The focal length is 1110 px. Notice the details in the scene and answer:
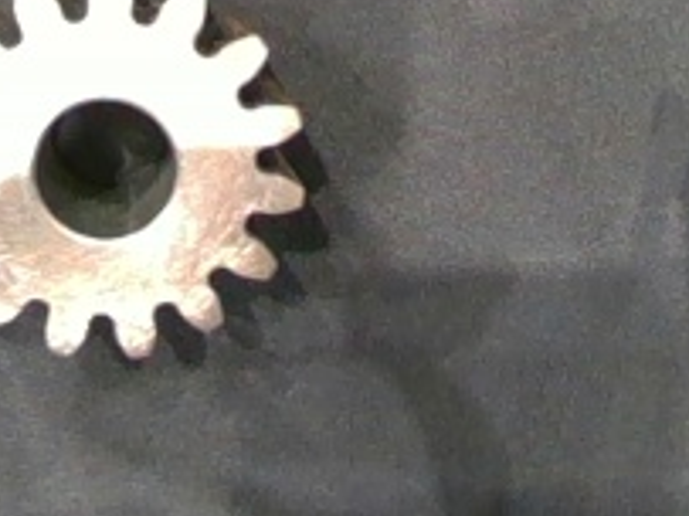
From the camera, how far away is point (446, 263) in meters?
0.15

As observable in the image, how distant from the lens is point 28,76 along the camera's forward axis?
0.363 ft

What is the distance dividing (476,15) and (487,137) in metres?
0.02

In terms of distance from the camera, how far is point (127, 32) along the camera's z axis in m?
0.11

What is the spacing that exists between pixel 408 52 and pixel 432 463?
5.8 cm

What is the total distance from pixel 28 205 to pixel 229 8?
39 millimetres

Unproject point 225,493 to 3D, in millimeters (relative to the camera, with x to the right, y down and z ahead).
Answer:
(-17, 33, 156)

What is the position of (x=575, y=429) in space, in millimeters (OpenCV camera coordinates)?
(32, 24, 163)

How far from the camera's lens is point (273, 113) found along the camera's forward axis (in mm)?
118

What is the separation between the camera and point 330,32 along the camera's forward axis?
14.0 cm

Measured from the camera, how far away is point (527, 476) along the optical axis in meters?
0.16

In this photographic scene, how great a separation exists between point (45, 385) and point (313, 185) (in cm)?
4.5

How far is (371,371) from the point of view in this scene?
155mm

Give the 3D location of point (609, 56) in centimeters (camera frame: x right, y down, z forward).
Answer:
(3.4, -2.7, 14.8)

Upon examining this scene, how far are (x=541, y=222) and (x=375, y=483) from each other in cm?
4.3

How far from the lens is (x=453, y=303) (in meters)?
0.15

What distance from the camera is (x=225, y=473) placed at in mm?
155

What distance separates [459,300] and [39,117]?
0.07m
